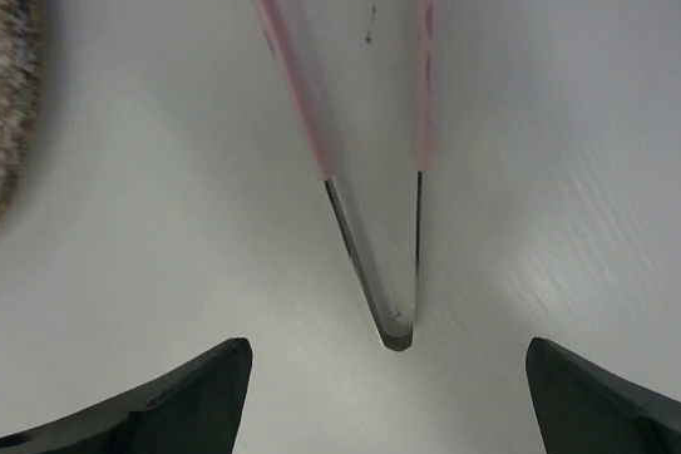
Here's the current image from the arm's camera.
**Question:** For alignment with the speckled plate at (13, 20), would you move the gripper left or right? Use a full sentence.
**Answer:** Compared with the jaws, the speckled plate at (13, 20) is off to the left.

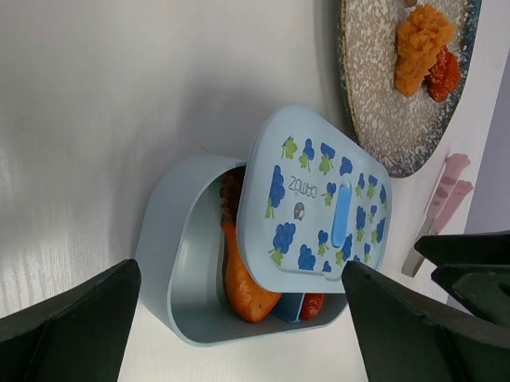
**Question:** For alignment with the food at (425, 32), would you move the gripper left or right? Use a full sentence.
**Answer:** Compared with the jaws, the food at (425, 32) is off to the right.

